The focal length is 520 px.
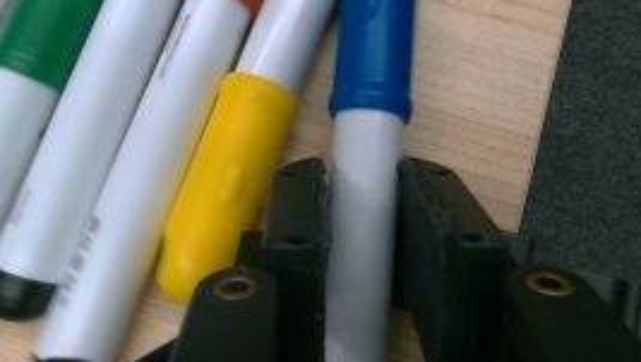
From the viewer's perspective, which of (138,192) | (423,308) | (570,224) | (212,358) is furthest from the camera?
(570,224)

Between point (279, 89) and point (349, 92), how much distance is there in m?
0.021

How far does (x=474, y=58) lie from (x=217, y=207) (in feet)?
0.227

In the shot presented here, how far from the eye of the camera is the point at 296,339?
77 mm

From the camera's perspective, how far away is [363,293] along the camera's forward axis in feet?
0.286

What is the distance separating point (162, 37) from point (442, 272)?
76 millimetres

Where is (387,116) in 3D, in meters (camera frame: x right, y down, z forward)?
(0.012, -0.011, 0.092)

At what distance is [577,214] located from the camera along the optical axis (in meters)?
0.772

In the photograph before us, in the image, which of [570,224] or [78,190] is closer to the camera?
[78,190]

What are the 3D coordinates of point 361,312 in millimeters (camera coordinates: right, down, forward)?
(7, 22, 87)

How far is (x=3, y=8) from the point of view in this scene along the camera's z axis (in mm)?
110

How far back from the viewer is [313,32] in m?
0.098

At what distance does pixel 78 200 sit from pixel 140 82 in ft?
0.090

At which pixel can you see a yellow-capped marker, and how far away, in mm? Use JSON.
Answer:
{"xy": [229, 173], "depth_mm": 104}

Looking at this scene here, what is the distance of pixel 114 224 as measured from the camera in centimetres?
10.3

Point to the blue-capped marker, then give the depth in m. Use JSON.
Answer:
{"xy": [373, 32], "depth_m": 0.093}

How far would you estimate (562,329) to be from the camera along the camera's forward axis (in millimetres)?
62

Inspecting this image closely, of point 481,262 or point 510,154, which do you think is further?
point 510,154

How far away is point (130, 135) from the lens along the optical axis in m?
0.107
